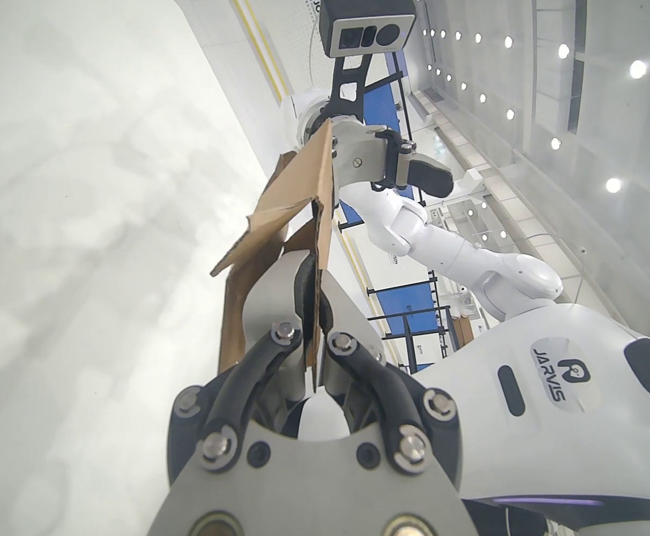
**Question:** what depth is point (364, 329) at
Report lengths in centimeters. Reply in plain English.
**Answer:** The distance from the camera to point (364, 329) is 9.6 centimeters.

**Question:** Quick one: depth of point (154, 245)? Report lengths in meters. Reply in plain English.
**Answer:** In camera coordinates, point (154, 245) has a depth of 0.315 meters.

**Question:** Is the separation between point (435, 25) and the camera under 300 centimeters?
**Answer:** Nope.

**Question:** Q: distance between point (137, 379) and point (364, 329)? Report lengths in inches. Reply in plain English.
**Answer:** Straight-line distance, point (137, 379) to point (364, 329): 11.4 inches.

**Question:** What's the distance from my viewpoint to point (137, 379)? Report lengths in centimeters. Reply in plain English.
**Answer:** From the viewpoint of this photo, point (137, 379) is 26.0 centimeters away.

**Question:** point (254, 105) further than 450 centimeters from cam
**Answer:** Nope.

